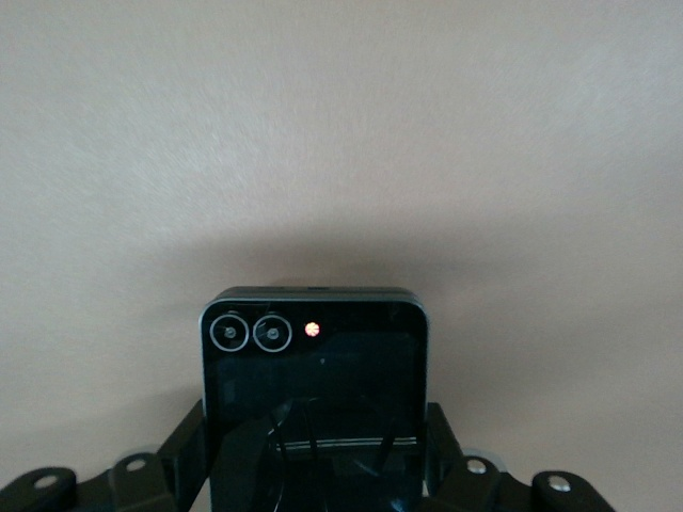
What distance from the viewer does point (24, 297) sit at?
159mm

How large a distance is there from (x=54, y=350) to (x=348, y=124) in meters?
0.148

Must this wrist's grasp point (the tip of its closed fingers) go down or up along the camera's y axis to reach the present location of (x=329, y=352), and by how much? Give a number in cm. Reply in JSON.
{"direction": "up", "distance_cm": 3.3}

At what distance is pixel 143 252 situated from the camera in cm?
16.3

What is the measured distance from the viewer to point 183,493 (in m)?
0.122

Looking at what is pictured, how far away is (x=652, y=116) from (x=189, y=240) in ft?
0.695

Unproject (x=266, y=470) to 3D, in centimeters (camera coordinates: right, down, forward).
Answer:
(-2.5, 6.8, 13.2)

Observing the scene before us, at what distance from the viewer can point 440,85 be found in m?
0.172

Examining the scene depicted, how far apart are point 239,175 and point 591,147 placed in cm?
15.5

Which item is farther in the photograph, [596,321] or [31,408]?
[596,321]

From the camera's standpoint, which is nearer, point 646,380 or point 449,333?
point 449,333

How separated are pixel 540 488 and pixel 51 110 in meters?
0.198

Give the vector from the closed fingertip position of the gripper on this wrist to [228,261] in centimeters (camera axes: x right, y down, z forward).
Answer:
(-3.7, -6.2, 0.5)

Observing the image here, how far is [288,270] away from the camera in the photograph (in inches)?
6.80

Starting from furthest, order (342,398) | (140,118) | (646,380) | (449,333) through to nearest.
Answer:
(646,380)
(449,333)
(140,118)
(342,398)

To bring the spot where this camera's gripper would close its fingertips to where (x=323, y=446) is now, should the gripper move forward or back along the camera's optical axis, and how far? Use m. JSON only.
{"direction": "back", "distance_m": 0.032}

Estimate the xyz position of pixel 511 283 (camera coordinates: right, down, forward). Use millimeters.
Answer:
(76, 10, 189)

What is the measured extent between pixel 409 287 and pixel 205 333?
0.090m

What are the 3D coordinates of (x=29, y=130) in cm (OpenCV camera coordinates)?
(-11.6, -4.8, 15.1)

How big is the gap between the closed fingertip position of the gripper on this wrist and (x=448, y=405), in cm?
6.5

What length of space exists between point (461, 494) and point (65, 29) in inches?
7.72

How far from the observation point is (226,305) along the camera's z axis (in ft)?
0.413

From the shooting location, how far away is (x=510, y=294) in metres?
0.190

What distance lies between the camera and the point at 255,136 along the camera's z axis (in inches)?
6.44

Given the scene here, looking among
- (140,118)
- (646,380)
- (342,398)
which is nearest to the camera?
(342,398)

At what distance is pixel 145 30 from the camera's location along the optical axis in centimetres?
15.3
